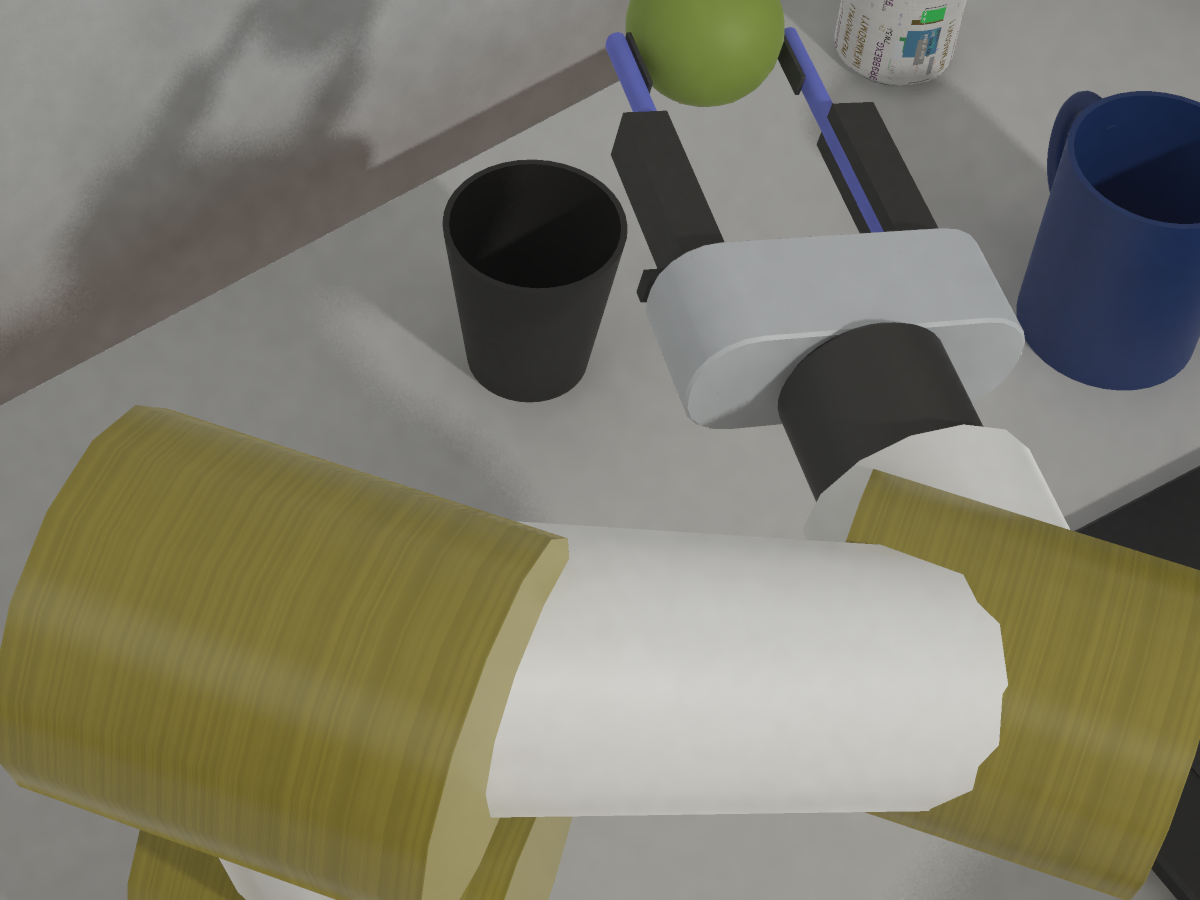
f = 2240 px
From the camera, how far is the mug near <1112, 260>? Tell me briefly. 103.1 centimeters from the camera.
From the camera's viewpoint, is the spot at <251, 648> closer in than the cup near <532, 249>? Yes
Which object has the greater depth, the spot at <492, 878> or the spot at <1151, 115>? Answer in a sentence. It's the spot at <1151, 115>.
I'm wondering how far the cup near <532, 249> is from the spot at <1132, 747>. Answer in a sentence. I'd say 50.5 centimeters.
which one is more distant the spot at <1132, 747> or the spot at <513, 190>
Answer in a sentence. That's the spot at <513, 190>.
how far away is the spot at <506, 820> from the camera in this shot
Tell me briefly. Estimated at 67.0 centimeters.
